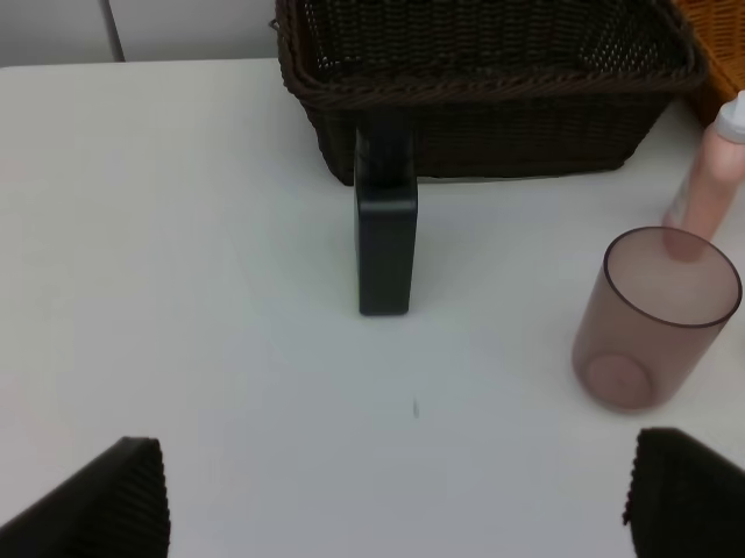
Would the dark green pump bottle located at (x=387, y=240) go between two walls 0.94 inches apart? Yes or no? no
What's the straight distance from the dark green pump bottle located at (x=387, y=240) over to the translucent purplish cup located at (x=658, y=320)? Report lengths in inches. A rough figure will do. 6 inches
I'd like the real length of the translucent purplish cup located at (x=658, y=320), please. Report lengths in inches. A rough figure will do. 4 inches
